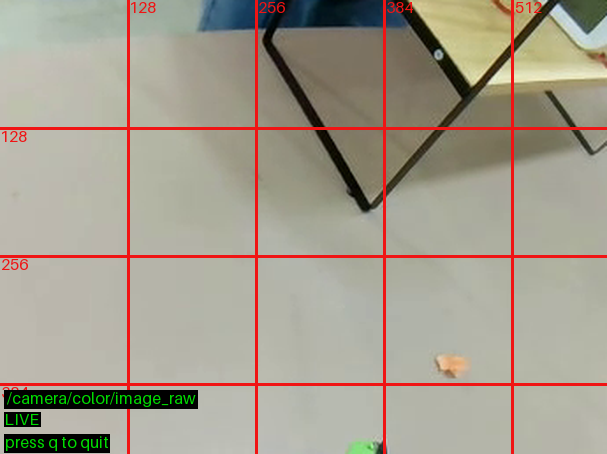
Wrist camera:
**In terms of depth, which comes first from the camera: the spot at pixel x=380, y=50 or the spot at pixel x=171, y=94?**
The spot at pixel x=171, y=94.

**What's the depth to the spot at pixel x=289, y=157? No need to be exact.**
25 inches.

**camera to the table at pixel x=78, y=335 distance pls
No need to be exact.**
16 inches.

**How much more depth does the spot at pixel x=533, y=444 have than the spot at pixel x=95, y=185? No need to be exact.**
3 inches.

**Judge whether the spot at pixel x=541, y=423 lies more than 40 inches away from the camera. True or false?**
False.

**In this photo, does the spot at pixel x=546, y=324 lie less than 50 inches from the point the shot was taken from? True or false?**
True.

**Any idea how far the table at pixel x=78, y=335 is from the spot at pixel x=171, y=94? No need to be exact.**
11 inches.

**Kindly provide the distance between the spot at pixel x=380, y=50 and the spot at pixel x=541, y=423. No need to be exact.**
18 inches.

